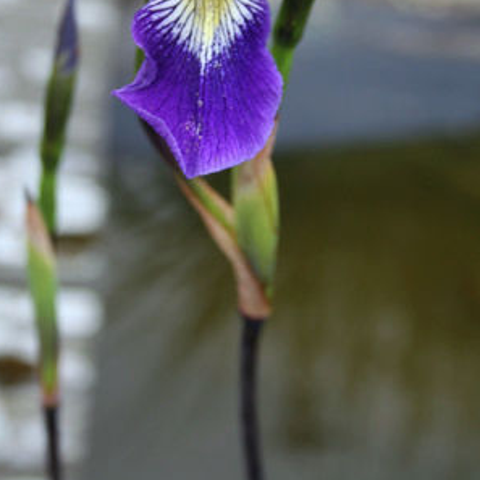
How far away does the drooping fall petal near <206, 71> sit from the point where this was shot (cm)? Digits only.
29.9
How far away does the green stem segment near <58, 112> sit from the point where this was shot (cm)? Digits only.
35.0
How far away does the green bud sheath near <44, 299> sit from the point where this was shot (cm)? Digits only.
36.0
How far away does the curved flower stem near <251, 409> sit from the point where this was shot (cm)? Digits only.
34.3
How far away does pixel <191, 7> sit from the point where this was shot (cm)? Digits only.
30.6
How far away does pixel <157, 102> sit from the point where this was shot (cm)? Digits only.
29.7
